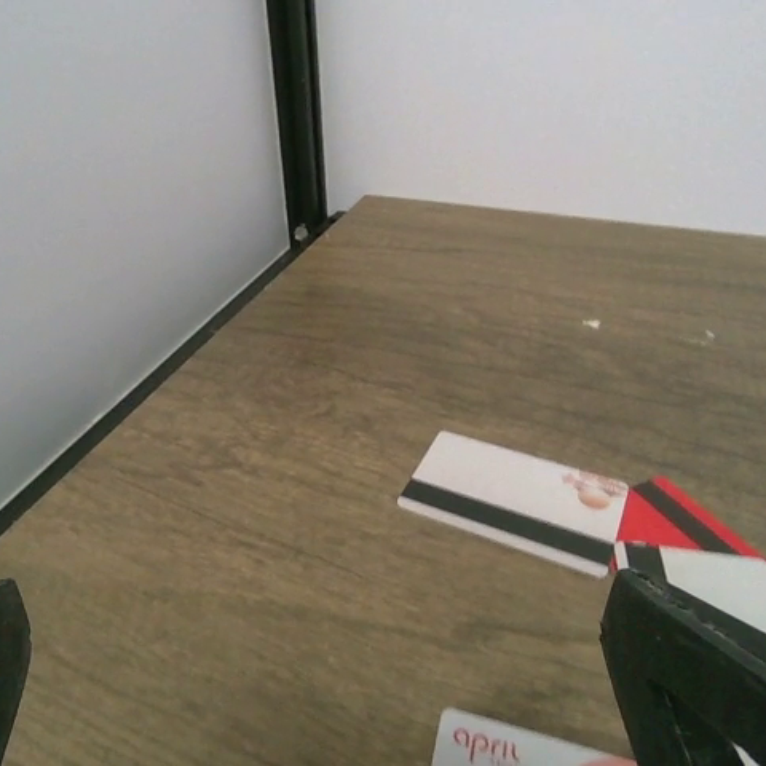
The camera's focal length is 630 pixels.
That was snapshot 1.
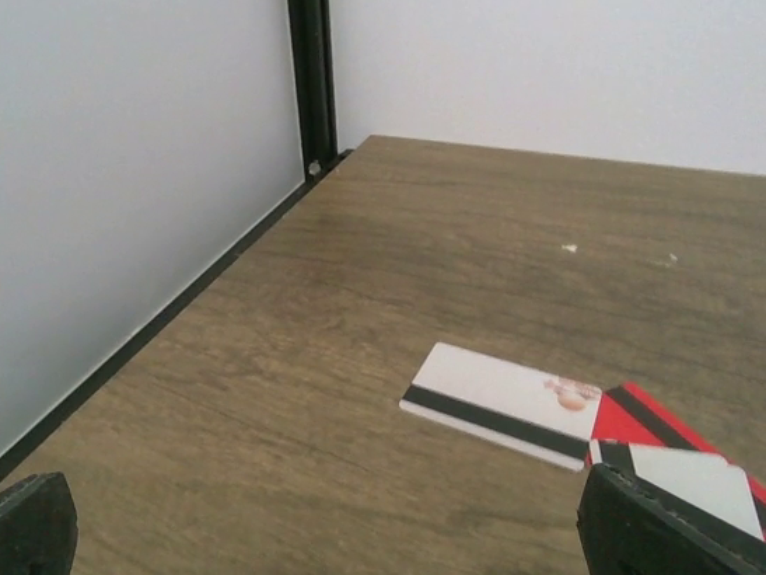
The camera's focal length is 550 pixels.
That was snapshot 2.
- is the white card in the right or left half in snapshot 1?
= right
